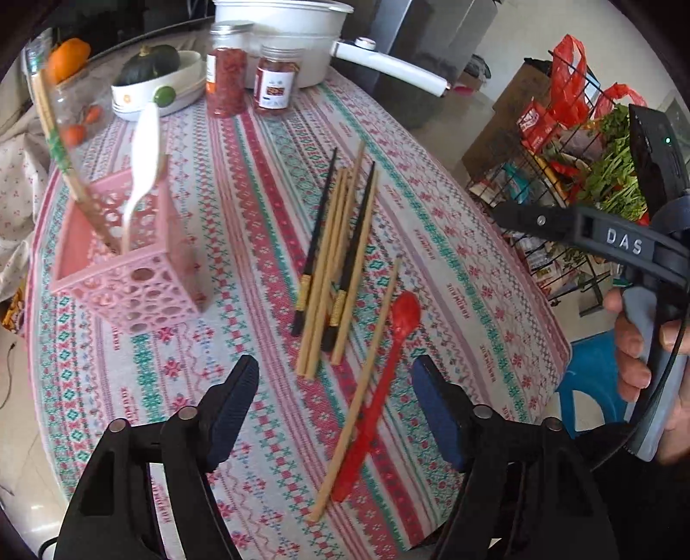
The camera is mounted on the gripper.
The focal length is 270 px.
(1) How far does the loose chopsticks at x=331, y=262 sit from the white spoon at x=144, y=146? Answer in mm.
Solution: Approximately 176 mm.
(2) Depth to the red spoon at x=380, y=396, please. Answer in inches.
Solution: Somewhere near 7.7 in.
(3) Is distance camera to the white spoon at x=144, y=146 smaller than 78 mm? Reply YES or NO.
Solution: NO
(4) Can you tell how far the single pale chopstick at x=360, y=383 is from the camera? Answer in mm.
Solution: Roughly 195 mm.
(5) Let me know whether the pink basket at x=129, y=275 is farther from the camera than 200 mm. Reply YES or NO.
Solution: NO
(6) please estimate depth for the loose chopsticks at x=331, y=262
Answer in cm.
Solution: I'd say 23.2 cm.
